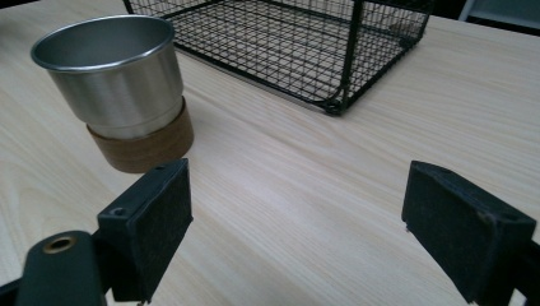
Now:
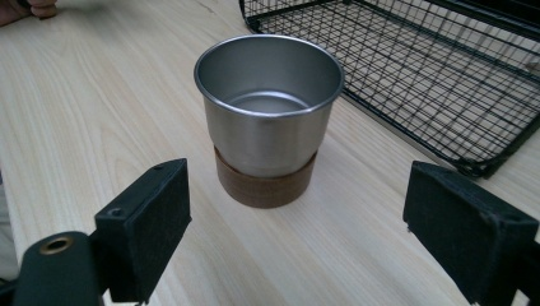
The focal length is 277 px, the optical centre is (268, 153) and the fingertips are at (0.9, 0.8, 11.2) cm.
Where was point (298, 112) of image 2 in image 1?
[136, 57]
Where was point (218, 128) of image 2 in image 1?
[81, 103]
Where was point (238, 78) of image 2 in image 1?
[90, 57]
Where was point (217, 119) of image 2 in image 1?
[75, 92]
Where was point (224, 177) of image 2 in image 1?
[105, 152]
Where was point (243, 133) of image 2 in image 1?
[99, 94]
